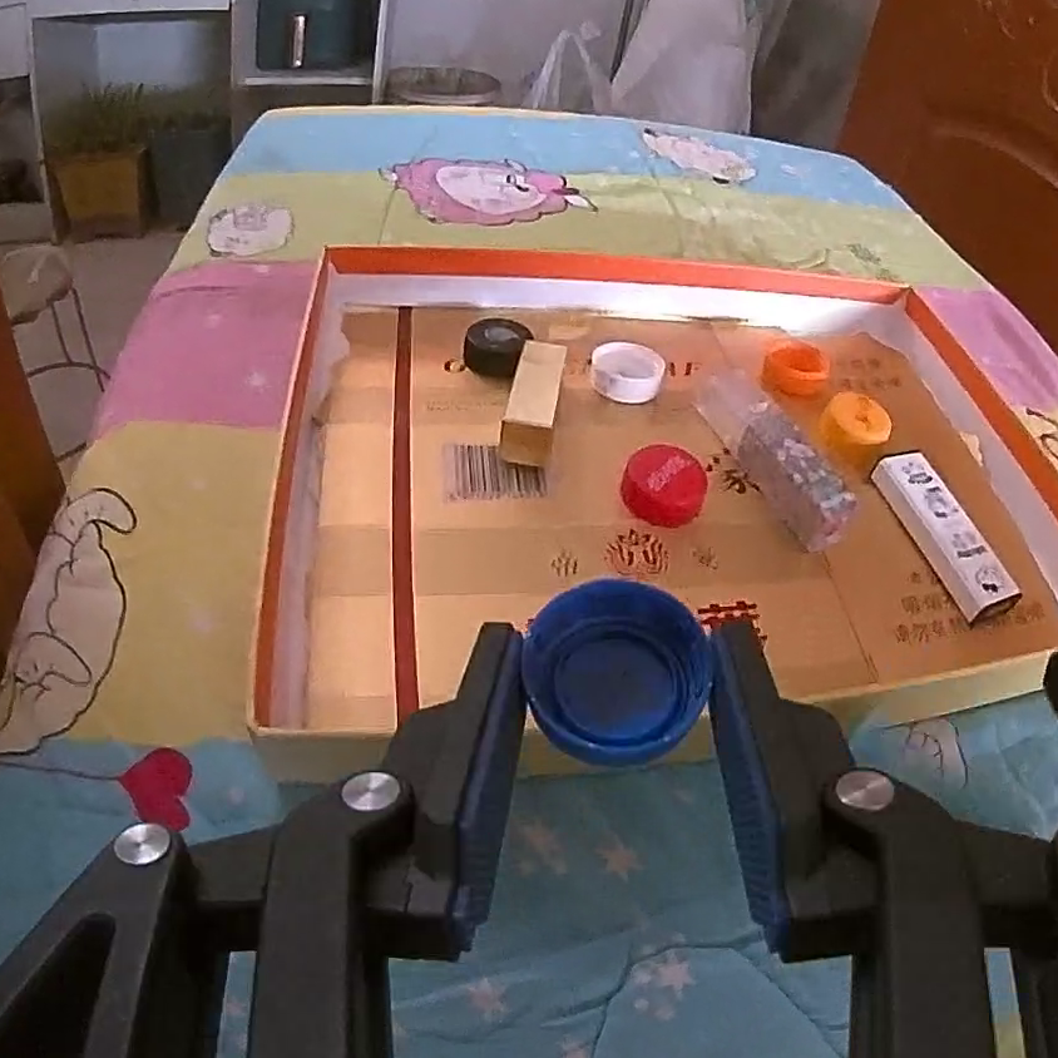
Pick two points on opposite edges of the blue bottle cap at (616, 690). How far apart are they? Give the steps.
Physical size ≈ 3.1 cm
Edges: (616, 578), (616, 767)
Size in pixels = 767 - 578 = 189 px
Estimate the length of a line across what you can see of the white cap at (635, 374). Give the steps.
Physical size ≈ 3.1 cm
Edges: (589, 368), (664, 379)
Size in pixels = sqrt((664 - 589)^2 + (379 - 368)^2) = 76 px
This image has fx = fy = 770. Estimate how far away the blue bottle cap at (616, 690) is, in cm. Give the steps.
Depth = focal length * physical size / size in pixels = 770 * 3.1 / 189 = 12.6 cm
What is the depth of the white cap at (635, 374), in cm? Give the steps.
Depth = focal length * physical size / size in pixels = 770 * 3.1 / 76 = 31.4 cm
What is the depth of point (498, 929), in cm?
16.0
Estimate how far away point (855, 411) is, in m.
0.317
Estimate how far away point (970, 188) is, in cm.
84.7
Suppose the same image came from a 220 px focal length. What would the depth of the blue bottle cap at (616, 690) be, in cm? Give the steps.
Depth = focal length * physical size / size in pixels = 220 * 3.1 / 189 = 3.6 cm
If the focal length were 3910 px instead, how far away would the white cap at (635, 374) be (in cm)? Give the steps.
Depth = focal length * physical size / size in pixels = 3910 * 3.1 / 76 = 159.5 cm
